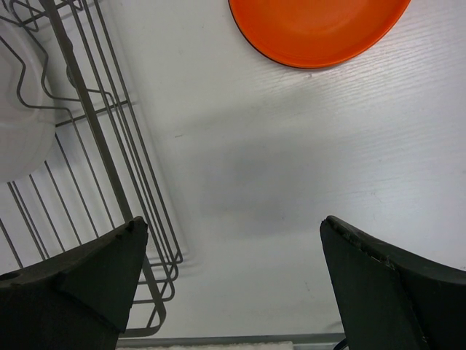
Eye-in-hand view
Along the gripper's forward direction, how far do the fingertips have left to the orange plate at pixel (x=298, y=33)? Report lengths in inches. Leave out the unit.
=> 7.0
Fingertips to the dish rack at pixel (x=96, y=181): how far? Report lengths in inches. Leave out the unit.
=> 10.5
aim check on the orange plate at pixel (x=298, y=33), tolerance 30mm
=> no
